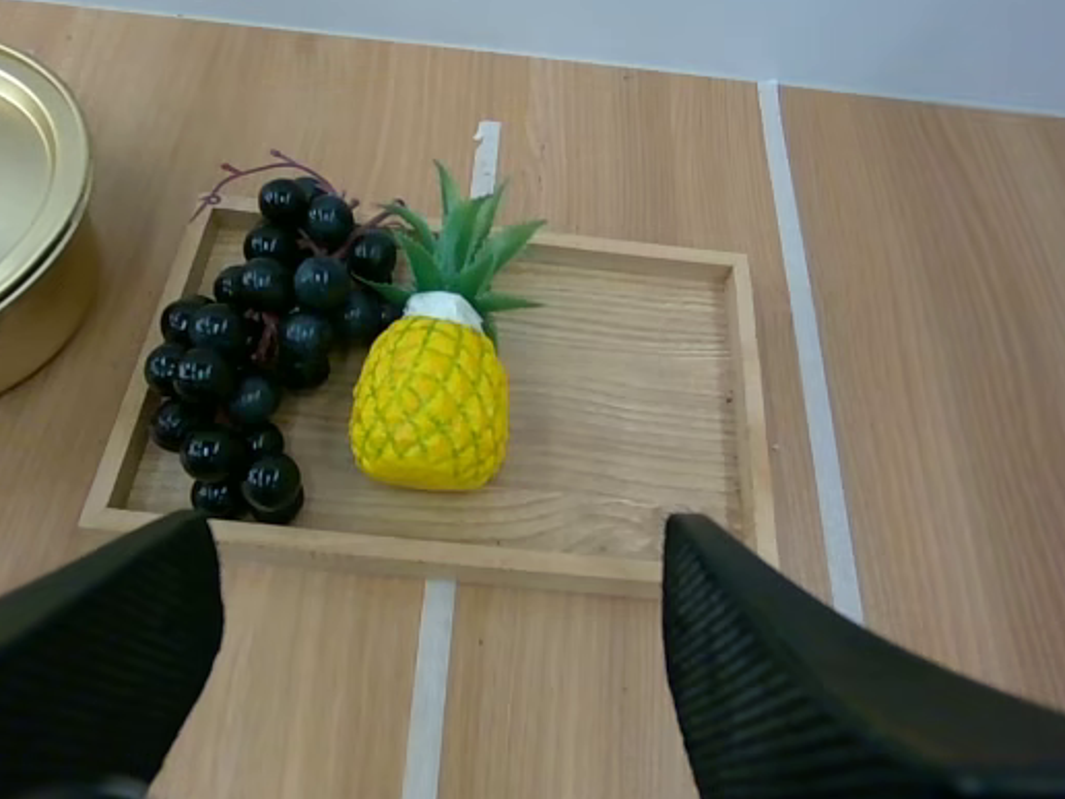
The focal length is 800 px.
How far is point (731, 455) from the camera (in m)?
0.34
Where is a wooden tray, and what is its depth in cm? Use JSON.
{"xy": [638, 405], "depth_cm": 35.3}
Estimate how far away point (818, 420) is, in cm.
36.7
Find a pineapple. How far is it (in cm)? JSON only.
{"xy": [428, 428], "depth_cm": 27.9}
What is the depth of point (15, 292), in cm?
28.4
